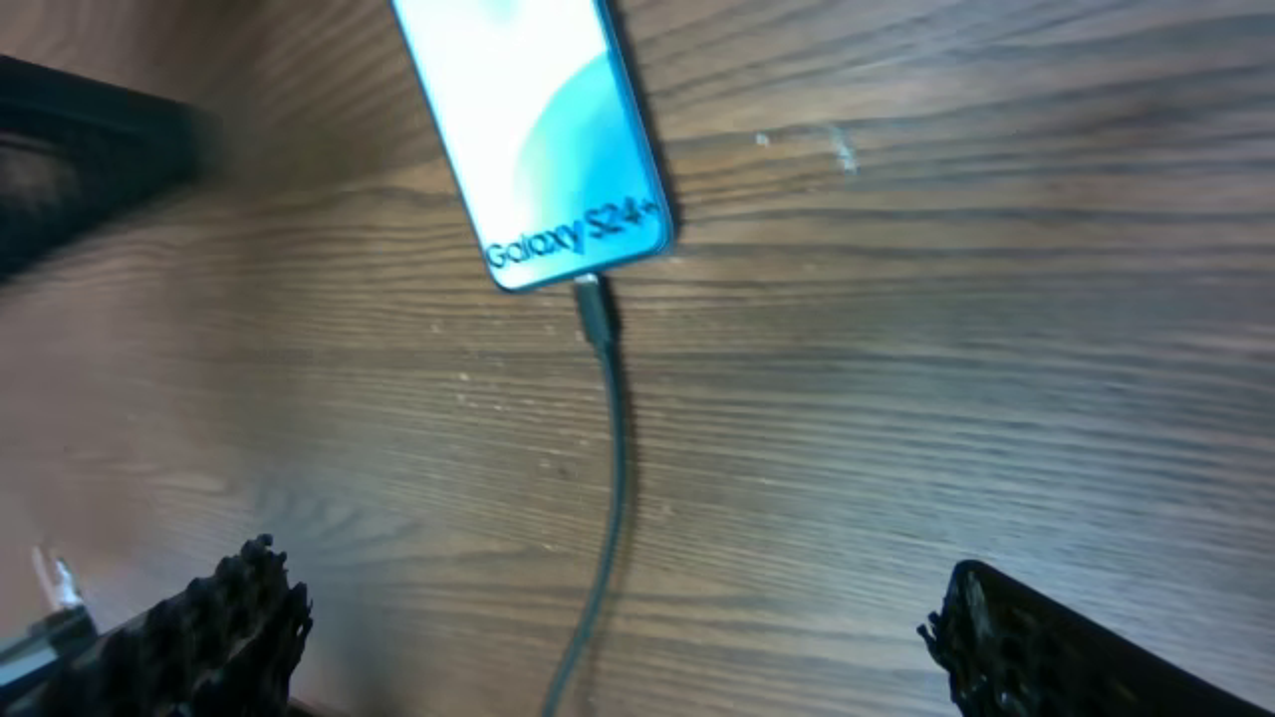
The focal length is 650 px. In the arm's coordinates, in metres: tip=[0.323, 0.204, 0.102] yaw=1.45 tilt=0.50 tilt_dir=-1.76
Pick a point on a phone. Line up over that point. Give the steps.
Phone: pixel (520, 62)
Where the gripper would land: (819, 347)
Gap right in the image: about -0.095 m
Gap up in the image: about 0.076 m
Image right, in the arm's axes = (cos(yaw), sin(yaw)) = (cos(1.45), sin(1.45)) = (0.121, 0.993)
Image up, in the arm's axes = (-sin(yaw), cos(yaw)) = (-0.993, 0.121)
Move = gap right * image right + gap up * image up = -0.095 * (0.121, 0.993) + 0.076 * (-0.993, 0.121) = (-0.087, -0.085) m
Goal = tip + move = (0.323, 0.204) + (-0.087, -0.085) = (0.236, 0.119) m
Distance to move = sqrt((-0.087)^2 + (-0.085)^2) = 0.122 m
Lined up before moving (within 0.02 m)? 0.122 >= 0.02, so no
